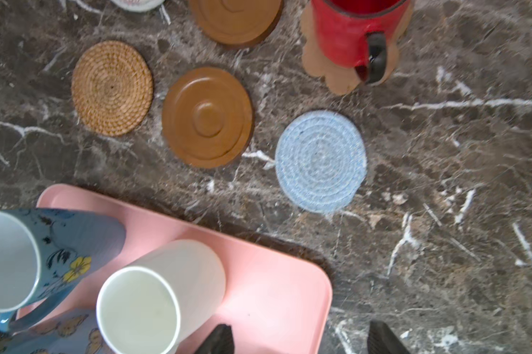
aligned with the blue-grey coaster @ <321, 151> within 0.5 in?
no
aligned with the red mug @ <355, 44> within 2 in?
no
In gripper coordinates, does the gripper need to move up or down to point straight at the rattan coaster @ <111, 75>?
up
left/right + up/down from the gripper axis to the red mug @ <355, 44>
right: 2.0 in; up: 4.2 in
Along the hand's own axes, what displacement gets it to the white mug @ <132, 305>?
left: 6.5 in; down: 4.2 in; forward: 4.3 in
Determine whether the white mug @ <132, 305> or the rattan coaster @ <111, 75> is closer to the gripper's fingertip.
the white mug
